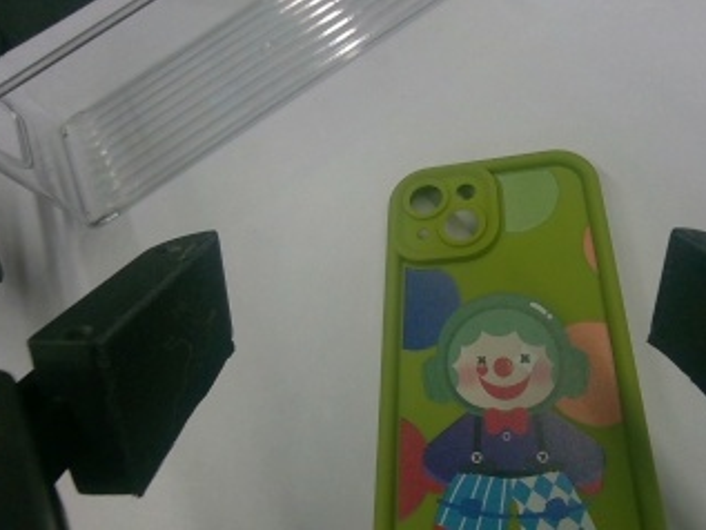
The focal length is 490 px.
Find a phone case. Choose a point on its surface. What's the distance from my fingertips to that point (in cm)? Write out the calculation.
Where the fingertips would meet: at (445, 290), depth ≈ 11.2 cm
Phone case: at (513, 446), depth ≈ 13.6 cm
Ahead = object depth - fingertip depth = 13.6 - 11.2 = 2.4 cm
Right of the fingertips ≈ 2.1 cm
Down from the fingertips ≈ 4.5 cm
Total distance = sqrt(ahead^2 + right^2 + down^2) = sqrt(2.4^2 + 2.1^2 + 4.5^2) = 5.5 cm
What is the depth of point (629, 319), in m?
0.154
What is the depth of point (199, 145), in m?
0.245
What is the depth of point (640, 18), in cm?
21.1
